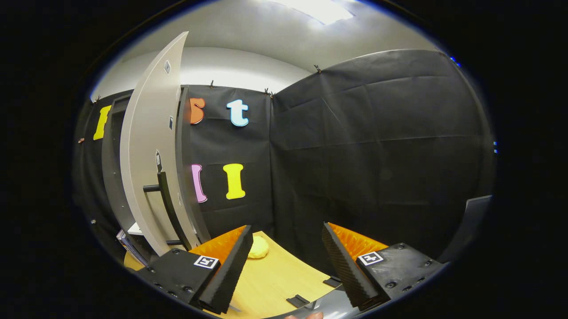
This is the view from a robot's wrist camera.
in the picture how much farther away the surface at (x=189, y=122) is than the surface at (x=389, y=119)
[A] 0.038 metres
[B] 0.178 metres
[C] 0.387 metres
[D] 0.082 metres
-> [D]
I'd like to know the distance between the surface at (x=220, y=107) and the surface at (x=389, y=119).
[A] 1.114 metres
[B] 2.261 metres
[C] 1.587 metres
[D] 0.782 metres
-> [A]
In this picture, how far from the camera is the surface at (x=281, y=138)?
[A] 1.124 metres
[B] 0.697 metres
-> [A]
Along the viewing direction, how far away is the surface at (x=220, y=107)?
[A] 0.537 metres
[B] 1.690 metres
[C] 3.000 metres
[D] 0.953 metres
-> [D]
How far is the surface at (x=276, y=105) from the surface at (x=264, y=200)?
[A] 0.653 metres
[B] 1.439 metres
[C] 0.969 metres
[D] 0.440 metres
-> [C]
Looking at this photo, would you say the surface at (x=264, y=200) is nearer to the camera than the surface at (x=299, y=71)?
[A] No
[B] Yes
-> [B]
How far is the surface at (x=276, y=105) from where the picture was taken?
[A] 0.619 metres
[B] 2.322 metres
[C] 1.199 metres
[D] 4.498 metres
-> [C]
